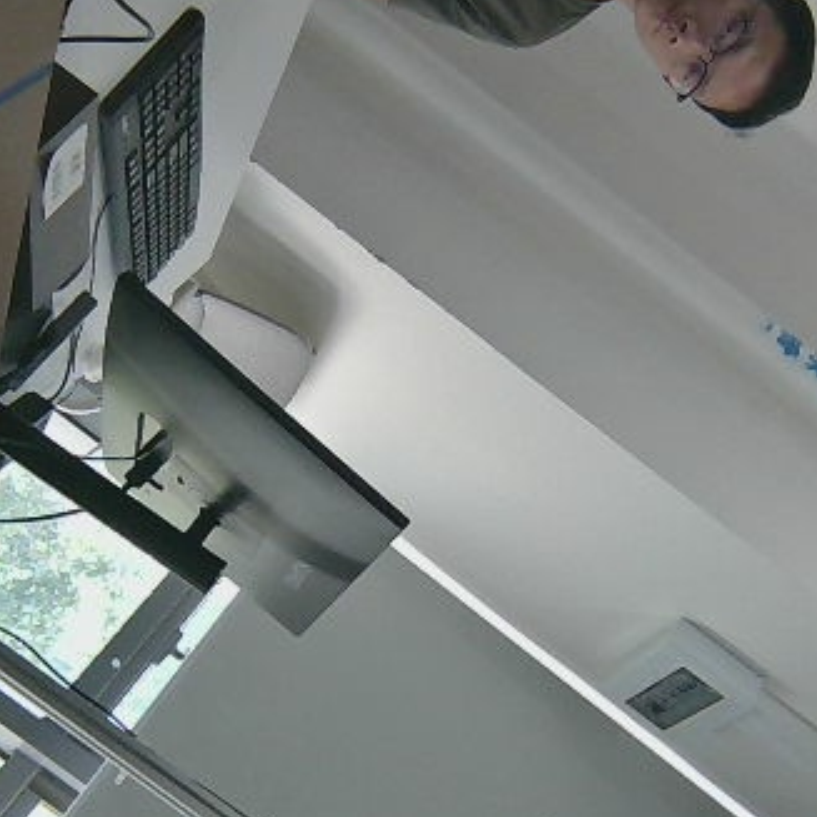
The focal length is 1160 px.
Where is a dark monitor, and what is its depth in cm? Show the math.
Location: (231, 470)
Endpoints: (105, 361), (350, 578)
Size in pixels = √((350 − 105)² + (578 − 361)²) = 327 px
Physical size ≈ 31.0 cm
Depth = focal length × physical size / size in pixels = 1160 × 31.0 / 327 = 110.0 cm
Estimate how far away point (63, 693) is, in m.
1.304
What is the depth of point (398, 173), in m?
2.389
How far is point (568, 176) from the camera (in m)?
2.388
